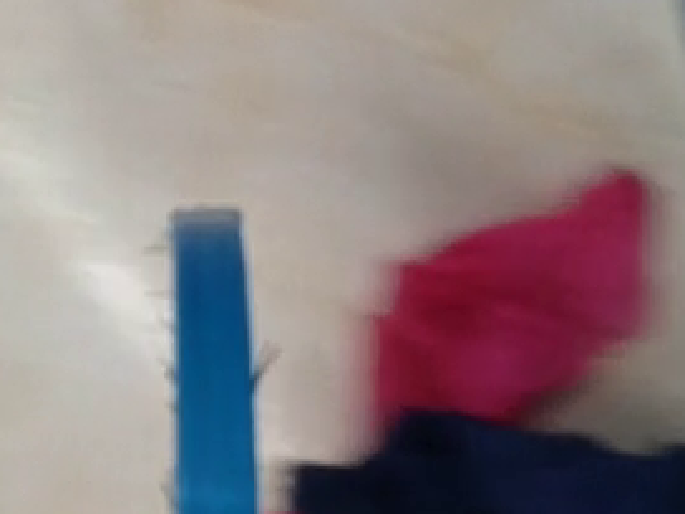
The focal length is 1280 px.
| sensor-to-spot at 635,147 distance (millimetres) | 229 |
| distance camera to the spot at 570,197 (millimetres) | 229 |
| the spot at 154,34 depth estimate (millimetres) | 261 |
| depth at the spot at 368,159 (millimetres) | 244 |
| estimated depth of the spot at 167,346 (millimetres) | 253 |
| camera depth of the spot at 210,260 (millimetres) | 131 |
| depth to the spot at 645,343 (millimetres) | 226 |
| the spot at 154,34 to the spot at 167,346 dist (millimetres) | 64 |
